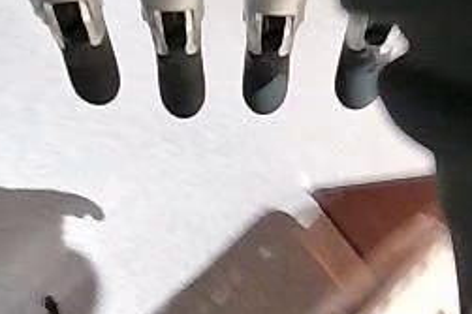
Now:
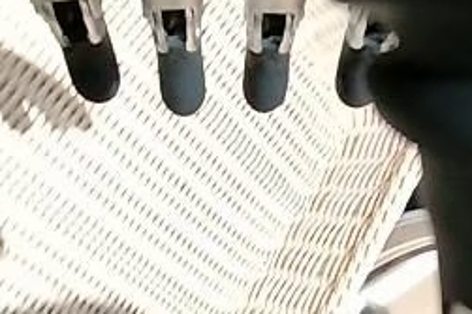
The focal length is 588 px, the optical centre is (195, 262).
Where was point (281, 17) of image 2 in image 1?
on the gripper
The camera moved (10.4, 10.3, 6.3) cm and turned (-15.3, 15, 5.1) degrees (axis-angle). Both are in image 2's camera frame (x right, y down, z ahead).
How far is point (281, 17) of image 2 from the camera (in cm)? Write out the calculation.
In image 1: it moves with the camera, so can't triangulate
Estimated depth: about 14.6 cm
